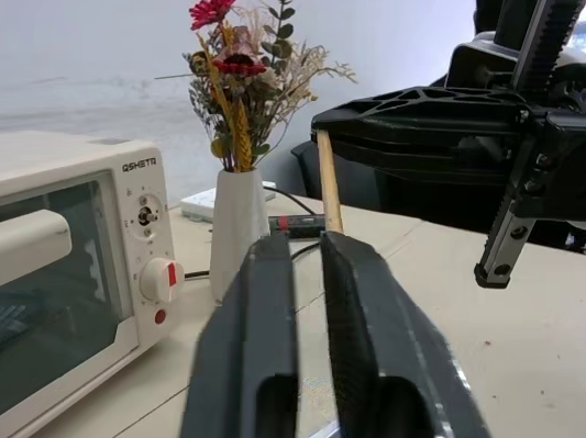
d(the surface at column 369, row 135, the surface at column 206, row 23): 32.1 cm
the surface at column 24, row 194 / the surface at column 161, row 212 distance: 11.5 cm
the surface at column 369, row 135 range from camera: 15.0 cm
